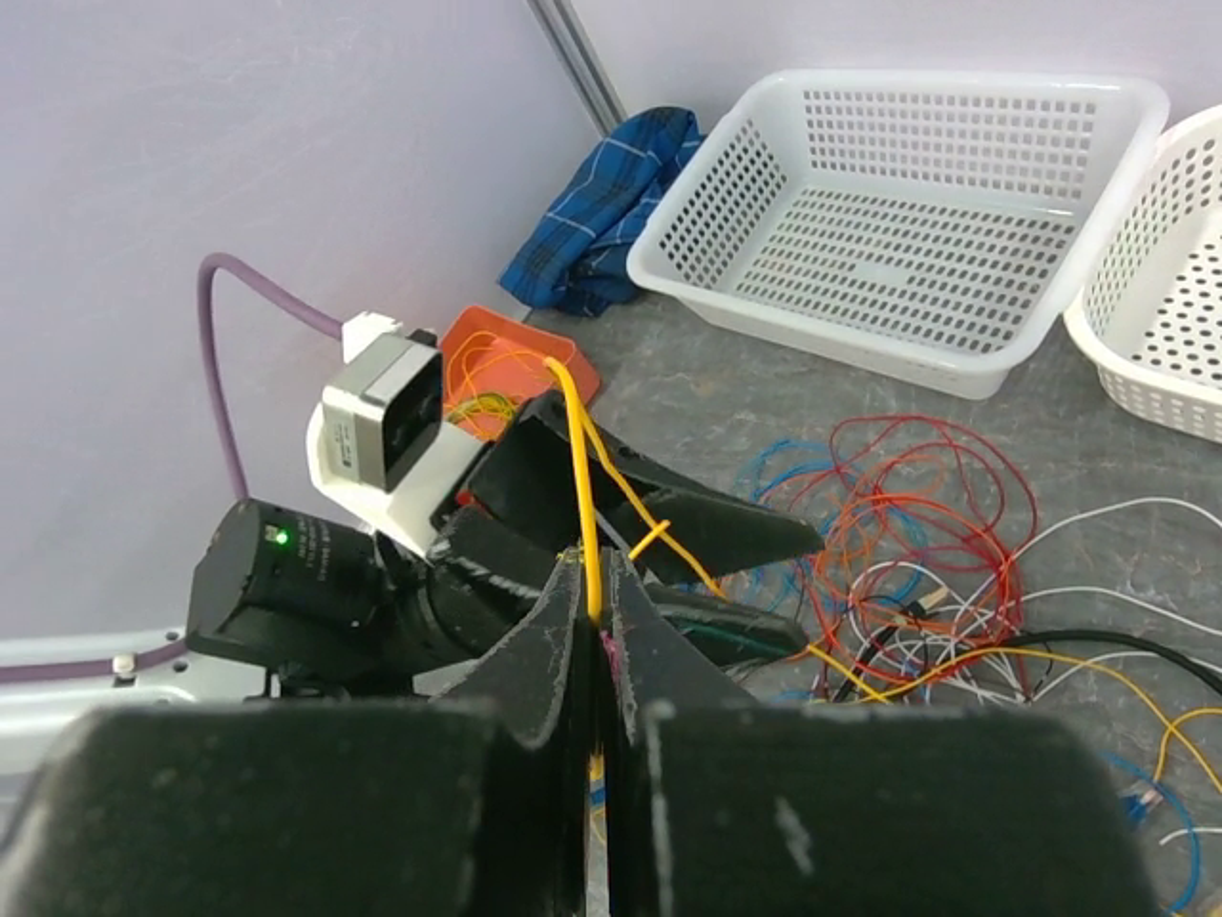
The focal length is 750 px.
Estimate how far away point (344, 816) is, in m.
0.030
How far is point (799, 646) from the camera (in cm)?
24.0
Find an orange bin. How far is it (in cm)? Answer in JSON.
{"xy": [493, 352], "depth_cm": 85.1}
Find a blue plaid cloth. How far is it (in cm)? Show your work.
Pixel: (569, 268)
Opposite edges: (554, 306), (690, 112)
Span in pixels = √((690 − 554)² + (306 − 112)²) = 237 px
Real span ≈ 23.4 cm
Depth = focal length × real span / span in pixels = 750 × 23.4 / 237 = 74.1 cm
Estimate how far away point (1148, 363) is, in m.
0.520
